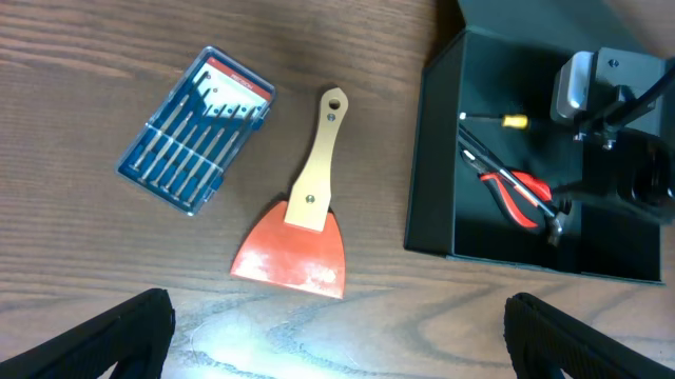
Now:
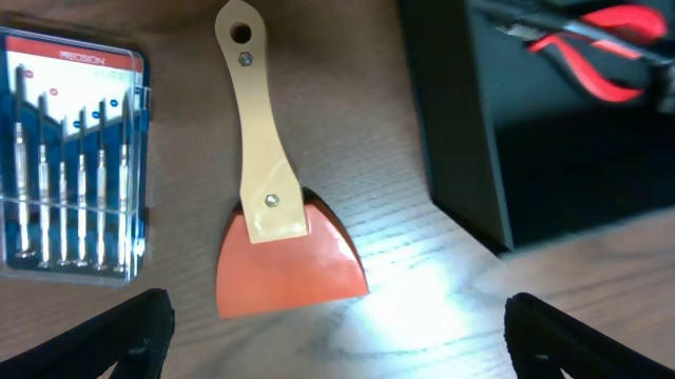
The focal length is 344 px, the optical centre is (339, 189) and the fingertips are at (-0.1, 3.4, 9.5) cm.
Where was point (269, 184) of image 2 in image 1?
[313, 189]
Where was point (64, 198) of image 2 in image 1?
[183, 145]
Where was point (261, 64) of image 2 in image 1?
[338, 123]
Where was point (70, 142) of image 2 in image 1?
[207, 118]
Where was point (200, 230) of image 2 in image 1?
[249, 205]
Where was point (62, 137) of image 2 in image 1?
[204, 114]
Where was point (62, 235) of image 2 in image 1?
[165, 166]
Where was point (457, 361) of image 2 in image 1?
out of view
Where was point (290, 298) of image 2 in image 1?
[286, 277]
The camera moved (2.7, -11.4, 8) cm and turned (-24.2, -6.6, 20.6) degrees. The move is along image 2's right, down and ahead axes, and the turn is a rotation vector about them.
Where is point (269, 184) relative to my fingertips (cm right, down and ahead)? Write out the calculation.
Match in image 1: (313, 189)
Lens distortion: small
Without the rotation = (313, 189) rotated by (24.2, 6.6, -20.6) degrees = (326, 41)
Disparity in y = 41 - 184 = -143 px
Pixels from centre = 41 - 189 = -148 px
Depth = (focal length · move down - pixels from centre · move ahead) / disparity = (344 · (-11.4) - (-148) · 8) / (-143) = (-3921.6 - (-1184)) / (-143) = -2737.6 / (-143) = 19.1 cm
Right of the camera = (x - centre x) · depth / focal length = (269 - 339) · 19.1 / 344 = -3.9 cm
Down from the camera = (y - centre y) · depth / focal length = (184 - 189) · 19.1 / 344 = -0.3 cm
From the fingertips = (right, down, depth) - fingertips = (-3.9, -0.3, 19.1) - (-0.1, 3.4, 9.5) = (-3.8, -3.7, 9.6) cm
If I closed now, would that point be between the fingertips? no
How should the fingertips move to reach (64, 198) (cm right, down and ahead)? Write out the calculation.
Match in image 1: (183, 145)
Lens distortion: small
Without the rotation = (183, 145) rotated by (24.2, 6.6, -20.6) degrees = (181, 48)
Disparity in y = 48 - 198 = -150 px
Pixels from centre = 48 - 189 = -141 px
Depth = (focal length · move down - pixels from centre · move ahead) / disparity = (344 · (-11.4) - (-141) · 8) / (-150) = (-3921.6 - (-1128)) / (-150) = -2793.6 / (-150) = 18.6 cm
Right of the camera ≈ -15.1 cm
Down from the camera ≈ 0.5 cm
From the fingertips = (right, down, depth) - fingertips = (-15.1, 0.5, 18.6) - (-0.1, 3.4, 9.5) = (-15.0, -2.9, 9.1) cm
If I closed now, would that point be between the fingertips? no
